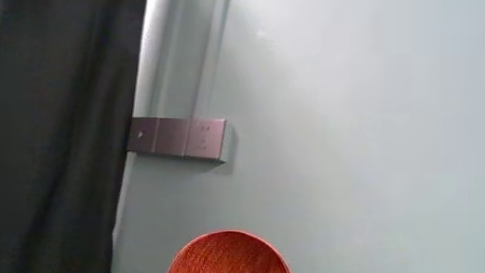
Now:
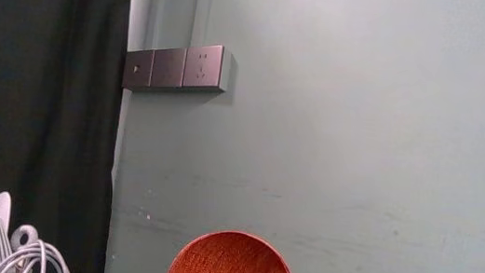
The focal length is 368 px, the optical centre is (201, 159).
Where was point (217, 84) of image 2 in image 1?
[218, 156]
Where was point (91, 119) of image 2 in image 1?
[96, 181]
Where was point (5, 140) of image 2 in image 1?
[12, 203]
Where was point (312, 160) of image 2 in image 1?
[308, 237]
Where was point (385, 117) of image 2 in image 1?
[379, 202]
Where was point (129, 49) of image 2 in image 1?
[135, 115]
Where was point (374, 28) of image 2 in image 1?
[368, 115]
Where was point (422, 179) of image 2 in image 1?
[413, 265]
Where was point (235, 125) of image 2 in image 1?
[234, 196]
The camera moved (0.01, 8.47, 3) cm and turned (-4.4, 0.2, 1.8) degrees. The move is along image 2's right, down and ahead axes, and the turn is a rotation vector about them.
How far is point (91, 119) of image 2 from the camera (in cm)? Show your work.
In image 1: (96, 181)
Lens distortion: small
With the camera's turn undone = (96, 181) rotated by (4.4, -0.2, -1.8) degrees = (95, 156)
Disparity in y = 156 - 119 = 37 px
Pixels from centre = 156 - 159 = -3 px
Depth = (focal length × move down - pixels from centre × move ahead) / disparity = (368 × 8.47 - (-3) × 3) / 37 = (3116.96 - (-9)) / 37 = 3125.96 / 37 = 84.5 cm
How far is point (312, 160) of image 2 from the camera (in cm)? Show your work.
In image 1: (308, 237)
Lens distortion: small
With the camera's turn undone = (308, 237) rotated by (4.4, -0.2, -1.8) degrees = (307, 205)
Disparity in y = 205 - 160 = 45 px
Pixels from centre = 205 - 159 = 46 px
Depth = (focal length × move down - pixels from centre × move ahead) / disparity = (368 × 8.47 - 46 × 3) / 45 = (3116.96 - 138) / 45 = 2978.96 / 45 = 66.2 cm
